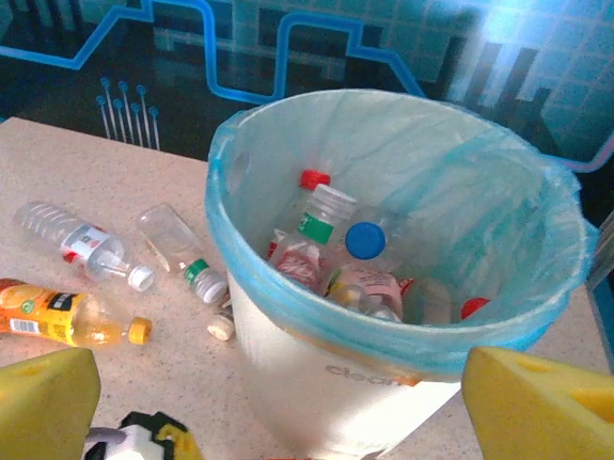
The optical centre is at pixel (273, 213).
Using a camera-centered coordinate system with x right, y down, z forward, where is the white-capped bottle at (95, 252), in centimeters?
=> (-23.4, 5.1, 54.7)
